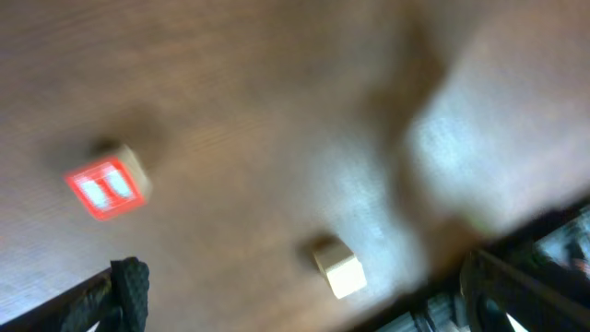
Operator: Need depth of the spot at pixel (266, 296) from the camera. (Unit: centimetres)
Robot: 27.5 cm
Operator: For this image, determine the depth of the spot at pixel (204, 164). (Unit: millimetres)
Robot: 219 mm
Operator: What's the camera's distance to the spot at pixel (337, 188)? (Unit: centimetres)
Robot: 26.3 cm
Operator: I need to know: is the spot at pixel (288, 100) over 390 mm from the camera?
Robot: no
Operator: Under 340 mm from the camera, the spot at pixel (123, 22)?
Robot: yes
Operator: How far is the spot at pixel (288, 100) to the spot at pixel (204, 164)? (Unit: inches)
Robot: 3.1 in
